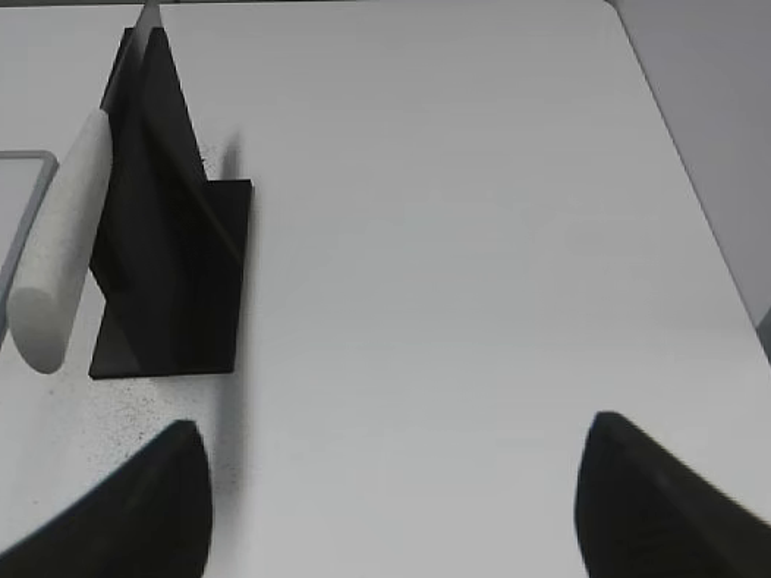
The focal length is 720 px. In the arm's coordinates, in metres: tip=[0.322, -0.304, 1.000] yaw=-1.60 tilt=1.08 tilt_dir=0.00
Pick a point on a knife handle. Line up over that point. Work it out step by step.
Knife handle: pixel (56, 255)
Spot straight below the gripper: below the image
Error right in the image ≈ -0.124 m
Error up in the image ≈ 0.127 m
Image right, in the arm's axes = (cos(yaw), sin(yaw)) = (cos(-1.60), sin(-1.60)) = (-0.029, -1.000)
Image up, in the arm's axes = (-sin(yaw), cos(yaw)) = (1.000, -0.029)
Move = error right × image right + error up × image up = -0.124 × (-0.029, -1.000) + 0.127 × (1.000, -0.029) = (0.131, 0.120) m
Target = tip + move = (0.322, -0.304) + (0.131, 0.120) = (0.453, -0.184) m
Distance to move = √(0.131² + 0.120²) = 0.178 m
Lined up before the move (within 0.02 m)? 0.178 ≥ 0.02, so no
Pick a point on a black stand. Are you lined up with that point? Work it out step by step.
Black stand: pixel (170, 250)
Spot straight below the gripper: below the image
Error right in the image ≈ -0.126 m
Error up in the image ≈ 0.219 m
Image right, in the arm's axes = (cos(yaw), sin(yaw)) = (cos(-1.60), sin(-1.60)) = (-0.029, -1.000)
Image up, in the arm's axes = (-sin(yaw), cos(yaw)) = (1.000, -0.029)
Move = error right × image right + error up × image up = -0.126 × (-0.029, -1.000) + 0.219 × (1.000, -0.029) = (0.223, 0.120) m
Target = tip + move = (0.322, -0.304) + (0.223, 0.120) = (0.545, -0.184) m
Distance to move = √(0.223² + 0.120²) = 0.253 m
Lined up (within 0.02 m)? 0.253 ≥ 0.02, so no
